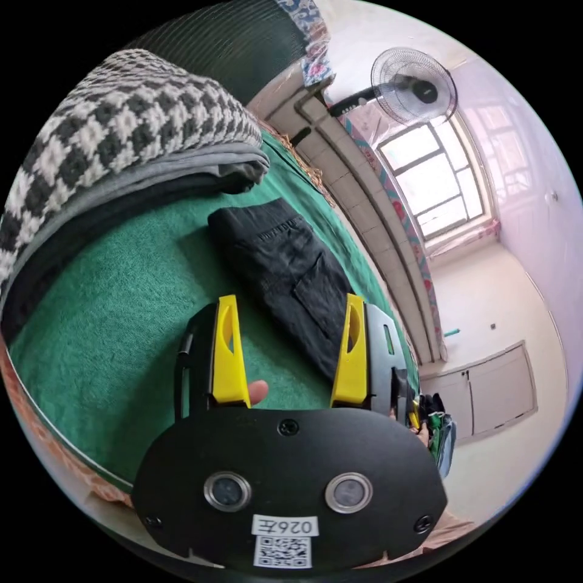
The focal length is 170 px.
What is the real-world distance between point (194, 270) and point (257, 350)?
120 mm

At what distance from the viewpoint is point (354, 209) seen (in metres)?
1.366

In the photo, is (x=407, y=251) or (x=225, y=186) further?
(x=407, y=251)

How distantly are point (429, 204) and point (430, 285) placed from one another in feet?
8.348

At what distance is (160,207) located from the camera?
16.0 cm

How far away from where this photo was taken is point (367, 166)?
3.494ft

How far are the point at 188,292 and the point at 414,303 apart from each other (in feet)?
7.520

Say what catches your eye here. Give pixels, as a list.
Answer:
- green cloth (121,328)
- window (435,175)

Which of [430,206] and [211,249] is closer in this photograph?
[211,249]

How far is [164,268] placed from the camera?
155 mm

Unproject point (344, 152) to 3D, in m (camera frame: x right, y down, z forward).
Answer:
(0.414, -1.152, 1.043)

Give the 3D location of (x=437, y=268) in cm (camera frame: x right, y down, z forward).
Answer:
(347.4, -67.6, 320.9)

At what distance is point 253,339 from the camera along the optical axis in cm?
19.7

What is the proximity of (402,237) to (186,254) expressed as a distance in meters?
1.725

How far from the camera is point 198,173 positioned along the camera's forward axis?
16.8 cm

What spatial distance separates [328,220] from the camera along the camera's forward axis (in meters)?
0.592

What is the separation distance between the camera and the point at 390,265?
5.260ft
